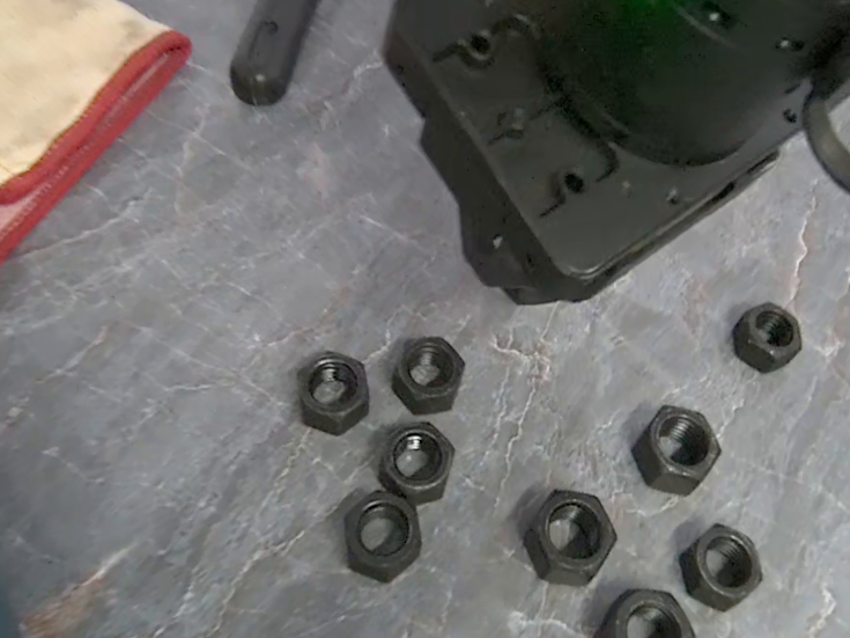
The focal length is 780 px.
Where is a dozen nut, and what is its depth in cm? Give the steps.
Pixel: (571, 536)
Edge pixels: (548, 580), (591, 494)
Apparent span = √((591 - 548)² + (580 - 494)²) = 96 px
Real span ≈ 2.7 cm
Depth = focal length × real span / apparent span = 780 × 2.7 / 96 = 21.9 cm
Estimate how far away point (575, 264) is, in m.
0.149
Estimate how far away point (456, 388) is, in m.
0.248
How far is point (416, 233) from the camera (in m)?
0.286
